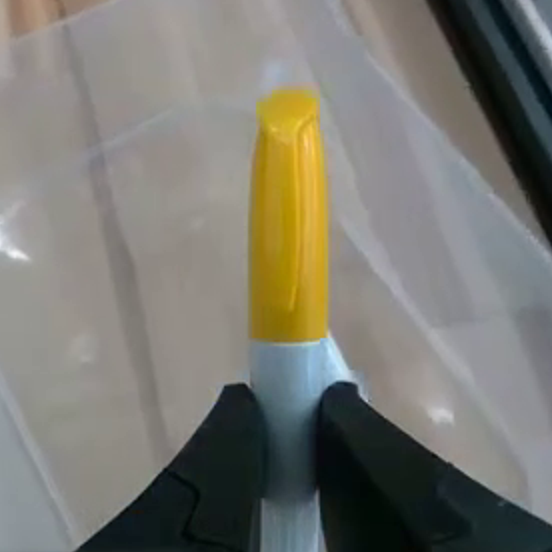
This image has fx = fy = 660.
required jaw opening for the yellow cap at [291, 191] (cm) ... 1.1
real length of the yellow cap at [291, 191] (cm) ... 3.9
